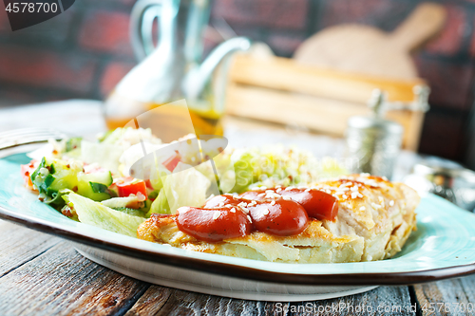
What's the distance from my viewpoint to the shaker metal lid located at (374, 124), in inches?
20.3 inches from the camera.
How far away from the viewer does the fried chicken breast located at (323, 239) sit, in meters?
I'd say 0.302 meters.
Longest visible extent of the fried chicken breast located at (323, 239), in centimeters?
I'd guess 14.4 centimeters.
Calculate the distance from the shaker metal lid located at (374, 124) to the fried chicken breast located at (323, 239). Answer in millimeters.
It comes to 237 millimeters.
